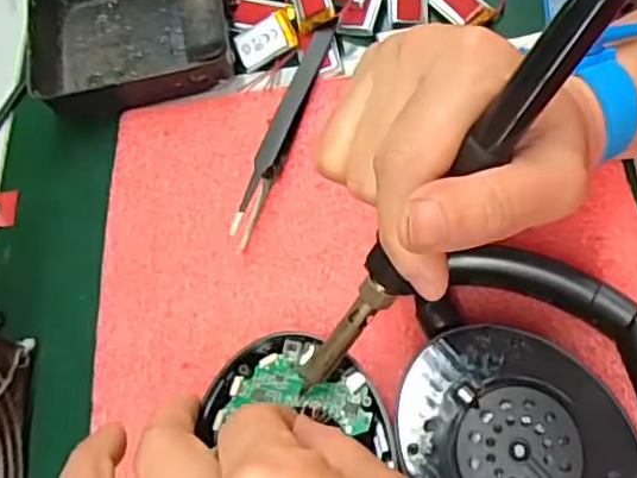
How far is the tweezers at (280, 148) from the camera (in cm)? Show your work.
Edges: (330, 25), (239, 246)
Physical size across the view ≈ 11.0 cm
Size in pixels = √((330 - 239)² + (246 - 25)²) = 239 px
Focal length ≈ 700 px
Depth = focal length · physical size / size in pixels = 700 · 11.0 / 239 = 32.2 cm
